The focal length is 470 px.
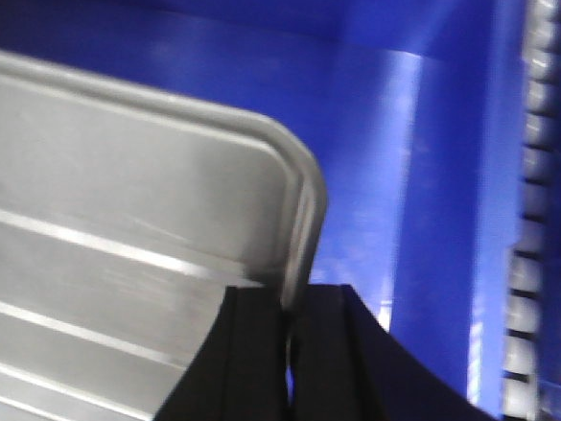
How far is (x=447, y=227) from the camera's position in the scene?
0.322 m

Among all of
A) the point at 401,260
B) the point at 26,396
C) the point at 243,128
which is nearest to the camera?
the point at 243,128

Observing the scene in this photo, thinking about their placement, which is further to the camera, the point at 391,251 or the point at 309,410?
the point at 391,251

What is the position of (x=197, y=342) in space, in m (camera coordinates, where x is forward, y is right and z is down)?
(0.154, -0.027, 0.042)

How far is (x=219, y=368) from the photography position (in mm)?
87

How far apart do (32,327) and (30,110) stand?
0.083 metres

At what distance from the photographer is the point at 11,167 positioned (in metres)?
0.140

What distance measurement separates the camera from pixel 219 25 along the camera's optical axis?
1.568ft

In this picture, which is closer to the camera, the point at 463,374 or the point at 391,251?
the point at 463,374

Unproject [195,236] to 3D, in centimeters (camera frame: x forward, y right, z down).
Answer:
(13.4, -2.4, 0.7)

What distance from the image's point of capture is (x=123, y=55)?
0.472m

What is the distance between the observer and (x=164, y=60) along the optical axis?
1.542 feet

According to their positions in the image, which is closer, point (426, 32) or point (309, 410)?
point (309, 410)

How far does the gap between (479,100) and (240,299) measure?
255 millimetres

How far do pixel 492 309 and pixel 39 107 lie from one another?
0.241m

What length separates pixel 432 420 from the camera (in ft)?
0.226

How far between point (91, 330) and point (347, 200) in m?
0.302

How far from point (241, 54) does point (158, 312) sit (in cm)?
37.3

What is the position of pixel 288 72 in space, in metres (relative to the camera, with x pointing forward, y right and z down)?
(0.466, 0.008, -0.138)

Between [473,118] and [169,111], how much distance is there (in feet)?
0.836

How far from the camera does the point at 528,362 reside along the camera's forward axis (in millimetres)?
429

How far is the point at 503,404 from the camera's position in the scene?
39.9 cm

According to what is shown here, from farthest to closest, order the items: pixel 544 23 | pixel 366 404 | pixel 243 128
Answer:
pixel 544 23
pixel 243 128
pixel 366 404
